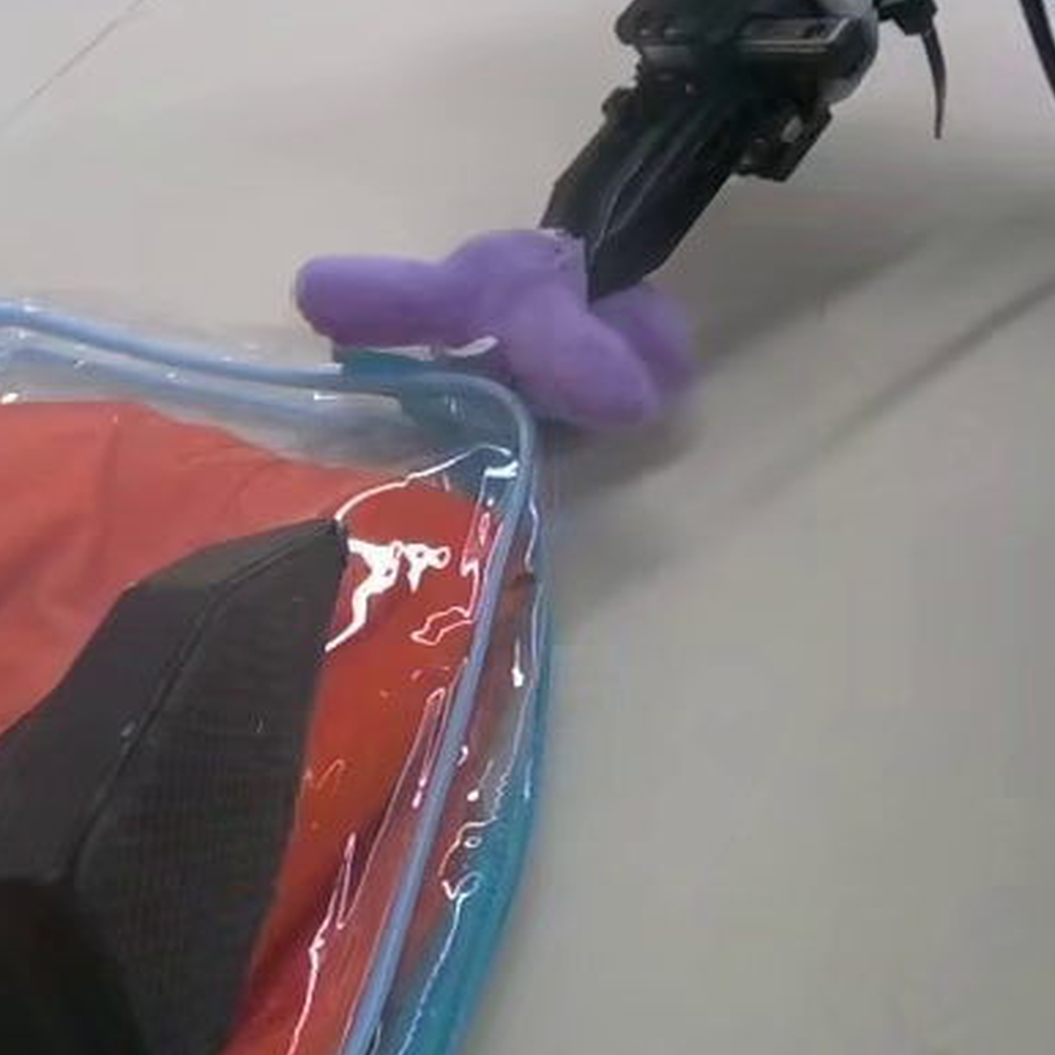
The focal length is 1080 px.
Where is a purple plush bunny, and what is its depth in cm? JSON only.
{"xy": [507, 302], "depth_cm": 27.0}
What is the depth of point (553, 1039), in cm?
20.9
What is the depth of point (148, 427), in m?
0.280
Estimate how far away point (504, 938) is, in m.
0.220
